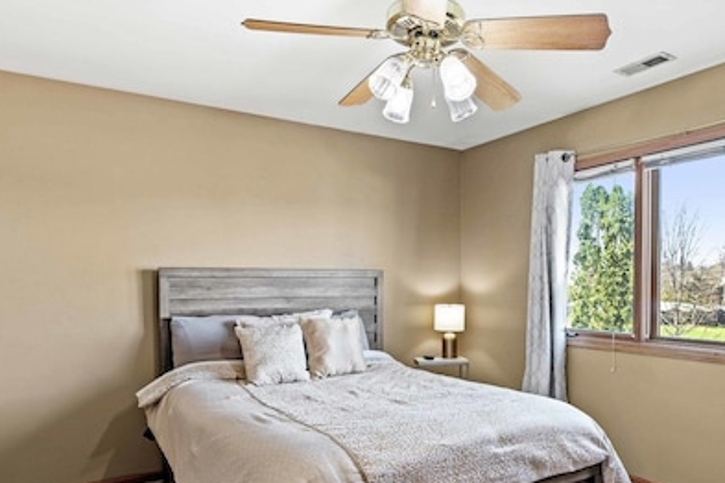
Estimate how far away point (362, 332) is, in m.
4.33
